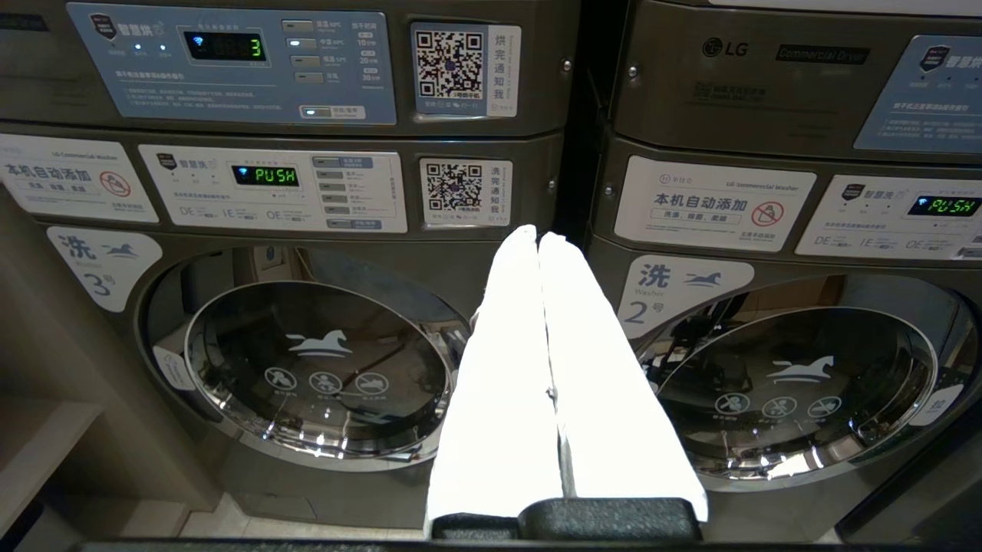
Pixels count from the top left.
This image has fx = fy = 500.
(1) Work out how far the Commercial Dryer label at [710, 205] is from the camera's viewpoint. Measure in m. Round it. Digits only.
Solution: 0.56
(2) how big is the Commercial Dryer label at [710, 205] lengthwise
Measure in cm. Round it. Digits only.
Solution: 20
